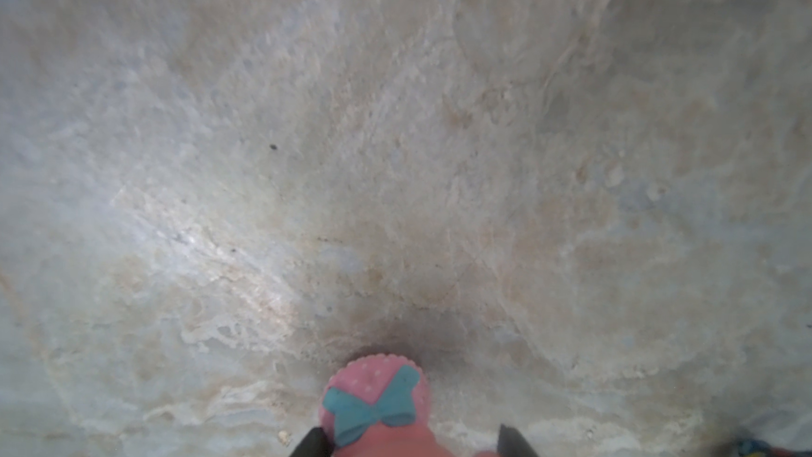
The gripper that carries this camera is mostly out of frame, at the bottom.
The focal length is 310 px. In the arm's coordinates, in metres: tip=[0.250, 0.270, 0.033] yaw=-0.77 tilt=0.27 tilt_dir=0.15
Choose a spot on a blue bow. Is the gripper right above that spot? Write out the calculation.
Blue bow: pixel (377, 412)
Going straight down, the gripper lands at: (410, 399)
Error right in the picture ≈ -0.012 m
Error up in the picture ≈ 0.015 m (as if seen from straight overhead; perspective puts the point's pixel below the landing spot)
Picture right, in the arm's axes = (cos(yaw), sin(yaw)) = (cos(-0.77), sin(-0.77)) = (0.718, -0.696)
Picture up, in the arm's axes = (-sin(yaw), cos(yaw)) = (0.696, 0.718)
Move = error right × picture right + error up × picture up = -0.012 × (0.718, -0.696) + 0.015 × (0.696, 0.718) = (0.002, 0.019) m
Goal = tip + move = (0.250, 0.270) + (0.002, 0.019) = (0.252, 0.289) m
Length of the move = √(0.002² + 0.019²) = 0.019 m
Lined up (within 0.02 m)? 0.019 < 0.02, so yes
